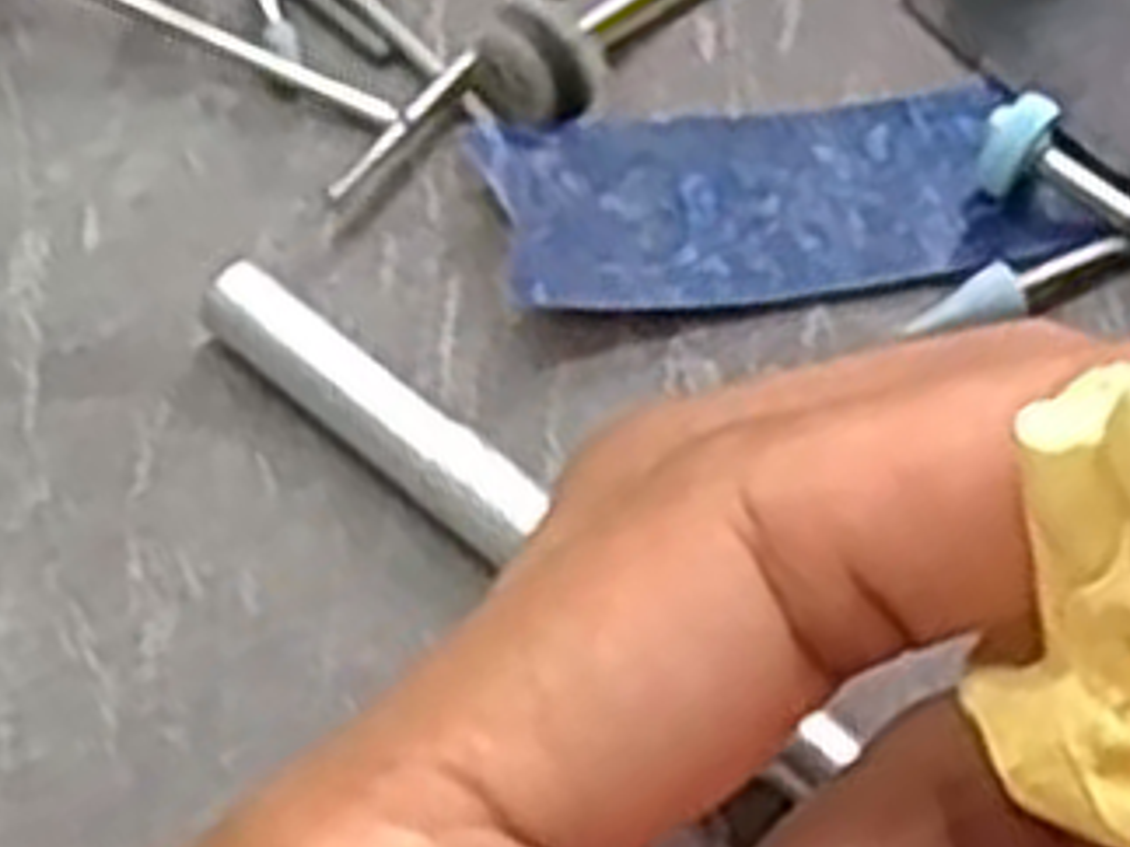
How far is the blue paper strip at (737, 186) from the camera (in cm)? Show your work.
Edges: (508, 262), (1077, 210)
Actual size ≈ 5.3 cm
Apparent size = √((1077 - 508)² + (262 - 210)²) = 571 px
Focal length ≈ 2480 px
Depth = focal length × actual size / apparent size = 2480 × 5.3 / 571 = 23.0 cm
